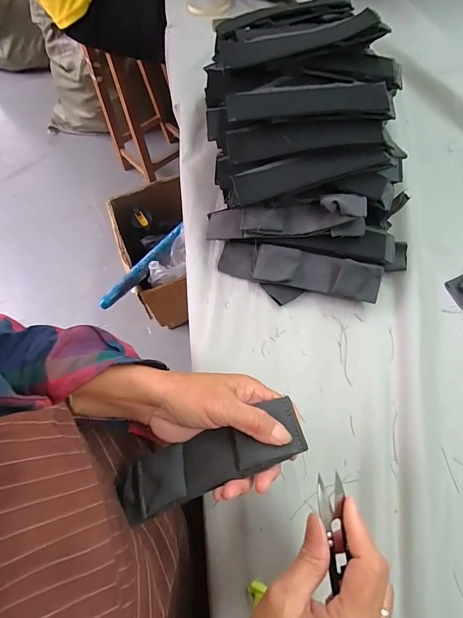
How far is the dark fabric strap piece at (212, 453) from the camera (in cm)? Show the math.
Endpoints: (119, 500), (298, 421)
Actual size ≈ 16.1 cm
Apparent size = √((298 - 119)² + (500 - 421)²) = 196 px
Focal length ≈ 340 px
Distance = focal length × actual size / apparent size = 340 × 16.1 / 196 = 27.9 cm
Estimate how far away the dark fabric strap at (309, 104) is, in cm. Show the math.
Endpoints: (226, 104), (391, 99)
Actual size ≈ 19.3 cm
Apparent size = √((391 - 226)² + (104 - 99)²) = 165 px
Distance = focal length × actual size / apparent size = 340 × 19.3 / 165 = 39.8 cm
